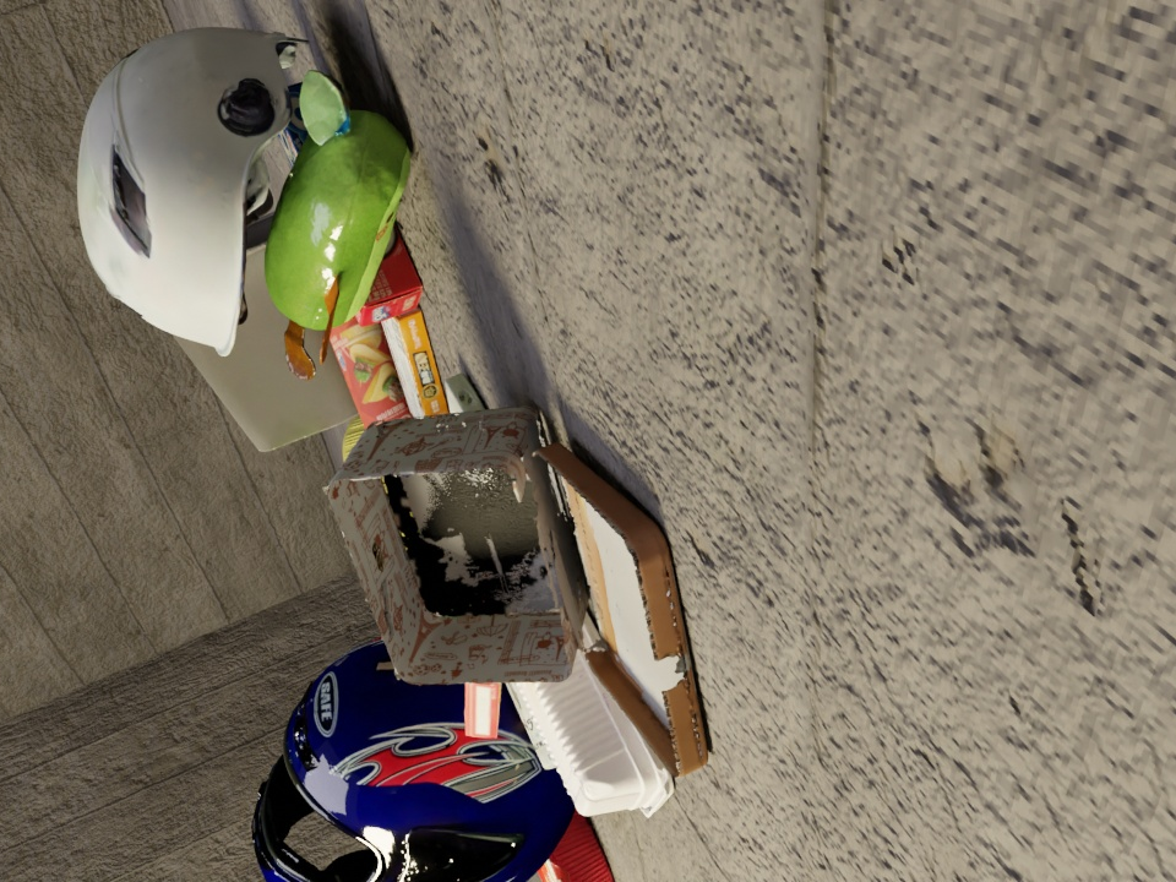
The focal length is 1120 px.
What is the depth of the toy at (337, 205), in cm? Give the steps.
Edge pixels: (359, 110), (302, 379)
Physical span parallel to the image plane ≈ 20.4 cm
Span in pixels = √((359 − 302)² + (379 − 110)²) = 275 px
Distance = focal length × physical span ÷ span in pixels = 1120 × 20.4 ÷ 275 = 83.1 cm
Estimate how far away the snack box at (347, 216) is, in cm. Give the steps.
Edge pixels: (358, 109), (312, 330)
Physical span parallel to the image plane ≈ 19.2 cm
Span in pixels = √((358 − 312)² + (330 − 109)²) = 226 px
Distance = focal length × physical span ÷ span in pixels = 1120 × 19.2 ÷ 226 = 95.2 cm
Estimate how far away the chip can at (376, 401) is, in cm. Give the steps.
Edge pixels: (337, 329), (348, 455)
Physical span parallel to the image plane ≈ 12.9 cm
Span in pixels = √((348 − 337)² + (455 − 329)²) = 126 px
Distance = focal length × physical span ÷ span in pixels = 1120 × 12.9 ÷ 126 = 114.7 cm
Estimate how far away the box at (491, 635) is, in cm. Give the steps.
Edge pixels: (359, 437), (704, 765)
Physical span parallel to the image plane ≈ 29.9 cm
Span in pixels = √((704 − 359)² + (765 − 437)²) = 476 px
Distance = focal length × physical span ÷ span in pixels = 1120 × 29.9 ÷ 476 = 70.4 cm
